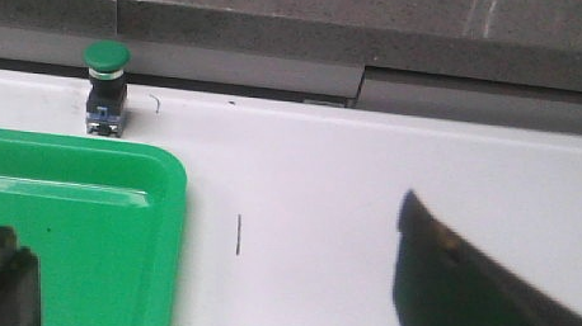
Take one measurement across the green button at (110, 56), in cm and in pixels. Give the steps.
Actual size ≈ 3.6 cm
Opposite edges: (84, 56), (130, 56)
Apparent size = 130 − 84 = 46 px
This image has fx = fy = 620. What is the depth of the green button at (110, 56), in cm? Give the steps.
Distance from the camera = focal length × actual size / apparent size = 620 × 3.6 / 46 = 48.5 cm
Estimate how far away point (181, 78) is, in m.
0.600
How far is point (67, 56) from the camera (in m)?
0.581
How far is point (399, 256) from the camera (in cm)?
11.2
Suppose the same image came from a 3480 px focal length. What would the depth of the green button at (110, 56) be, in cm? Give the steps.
Distance from the camera = focal length × actual size / apparent size = 3480 × 3.6 / 46 = 272.3 cm
